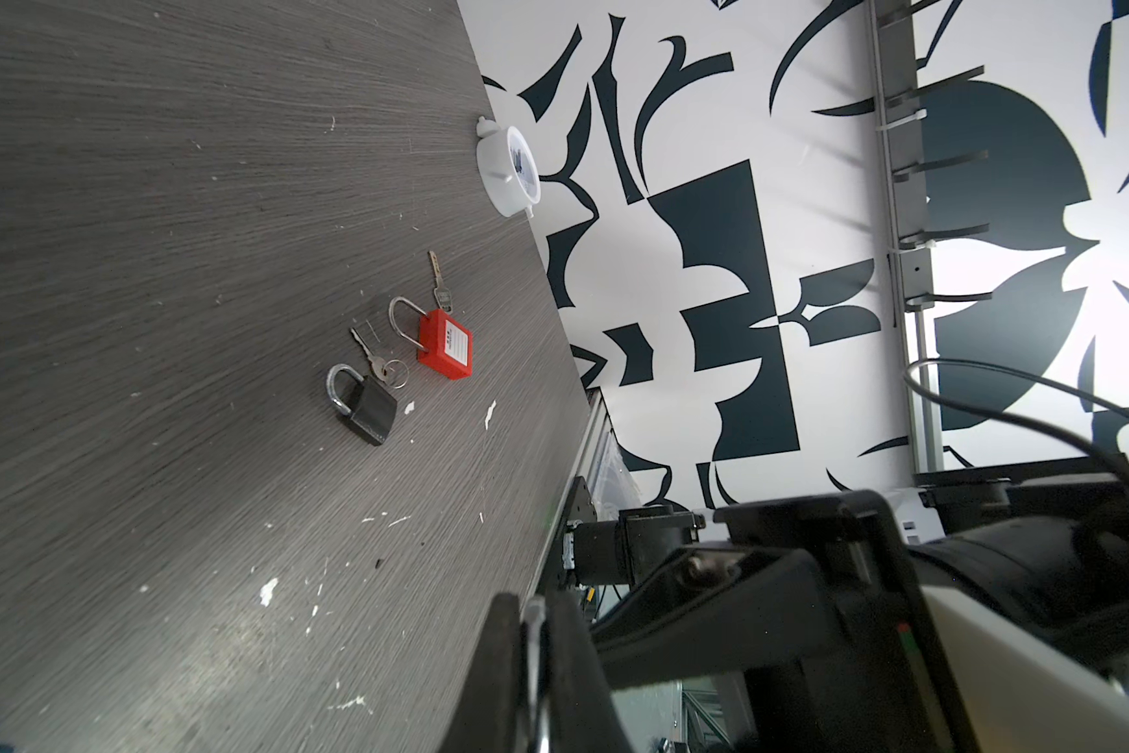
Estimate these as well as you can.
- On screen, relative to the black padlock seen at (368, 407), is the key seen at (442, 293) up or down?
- Up.
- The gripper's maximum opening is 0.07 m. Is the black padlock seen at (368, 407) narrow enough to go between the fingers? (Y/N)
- Y.
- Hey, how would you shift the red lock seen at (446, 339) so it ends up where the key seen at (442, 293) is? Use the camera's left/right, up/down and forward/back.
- Left: 0.011 m, then up: 0.040 m, then forward: 0.042 m.
